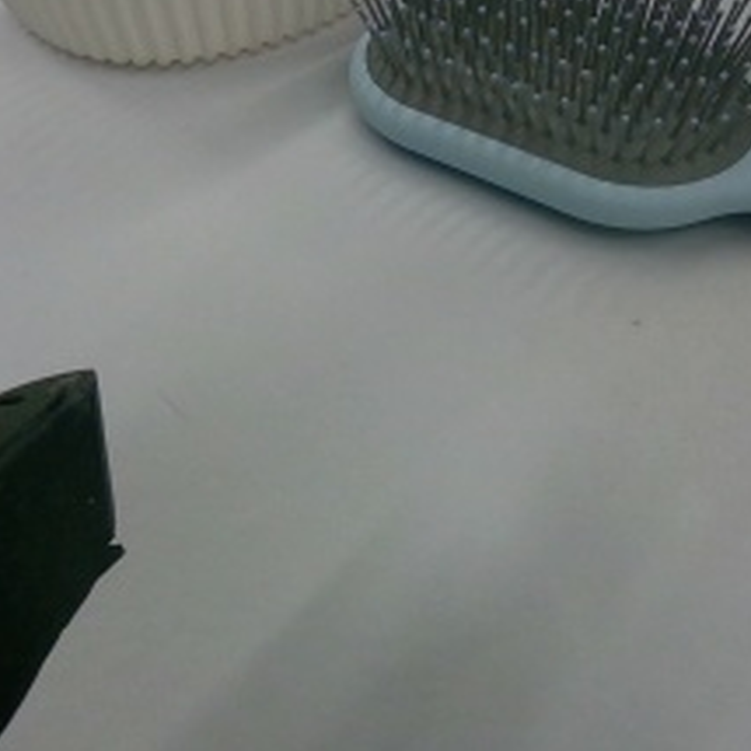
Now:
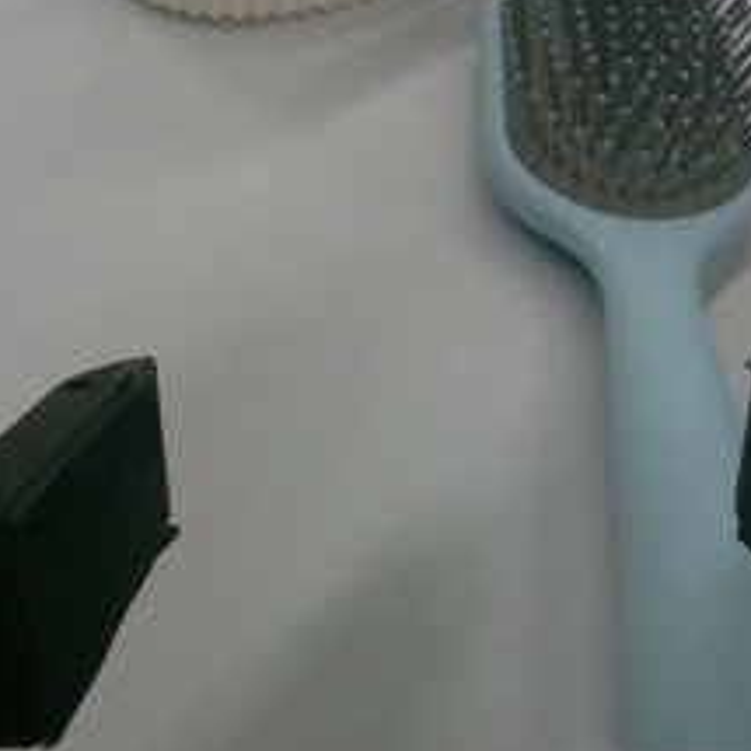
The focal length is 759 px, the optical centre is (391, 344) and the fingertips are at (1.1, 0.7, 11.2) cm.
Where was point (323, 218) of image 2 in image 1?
[264, 253]
